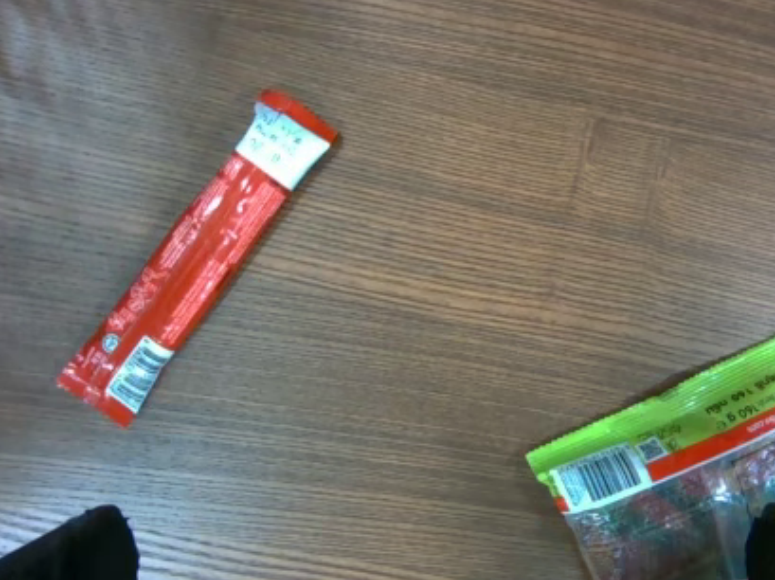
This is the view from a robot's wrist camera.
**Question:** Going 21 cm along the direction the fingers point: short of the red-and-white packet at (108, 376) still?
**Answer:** no

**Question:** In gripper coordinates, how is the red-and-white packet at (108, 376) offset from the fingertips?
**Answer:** left 13.9 cm, then down 6.0 cm, then forward 14.6 cm

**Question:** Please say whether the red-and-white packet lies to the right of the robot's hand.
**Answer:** no

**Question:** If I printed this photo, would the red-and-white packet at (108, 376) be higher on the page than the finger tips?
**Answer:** yes

